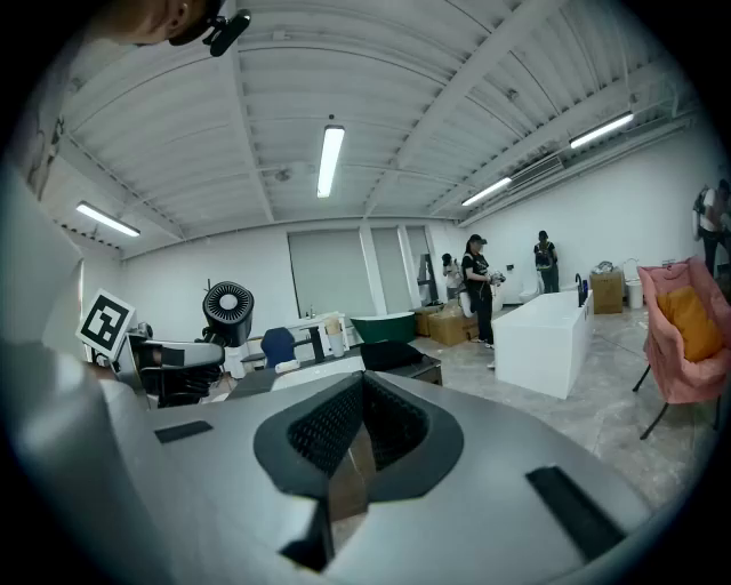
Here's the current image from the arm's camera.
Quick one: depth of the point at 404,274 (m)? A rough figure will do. 4.03 m
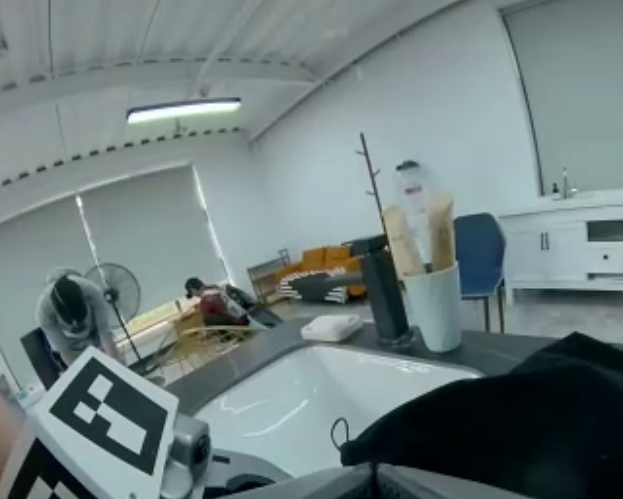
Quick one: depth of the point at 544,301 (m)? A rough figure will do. 1.86 m
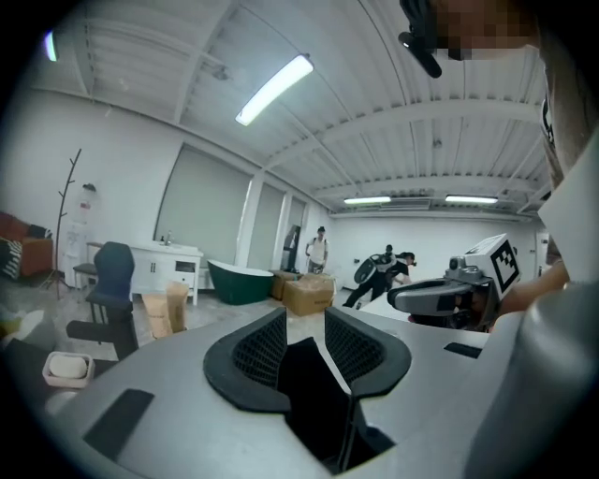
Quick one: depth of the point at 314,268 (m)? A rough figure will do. 2.94 m
